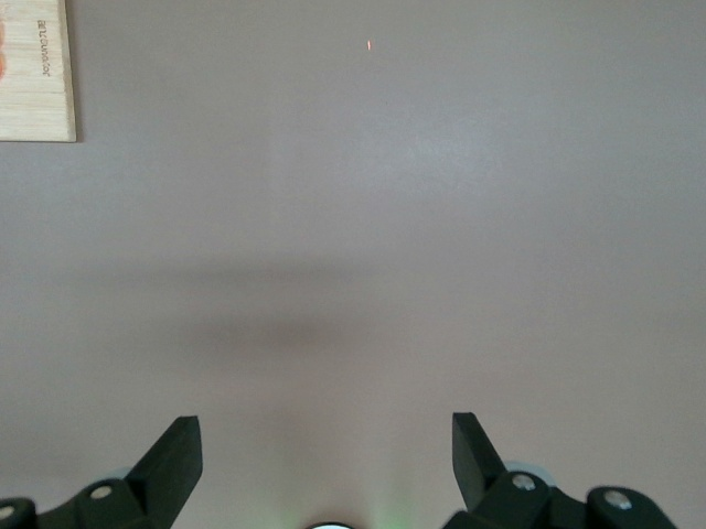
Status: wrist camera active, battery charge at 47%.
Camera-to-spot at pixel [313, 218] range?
about 24.4 inches
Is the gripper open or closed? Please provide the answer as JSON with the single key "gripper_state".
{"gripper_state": "open"}
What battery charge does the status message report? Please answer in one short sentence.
The reported battery charge is 47%.
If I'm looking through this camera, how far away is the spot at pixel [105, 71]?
about 23.2 inches
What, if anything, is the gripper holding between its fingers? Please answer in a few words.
Nothing at all.
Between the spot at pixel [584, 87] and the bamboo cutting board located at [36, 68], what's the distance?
about 29.5 inches
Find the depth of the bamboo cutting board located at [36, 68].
about 22.7 inches
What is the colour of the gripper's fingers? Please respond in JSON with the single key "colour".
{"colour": "black"}
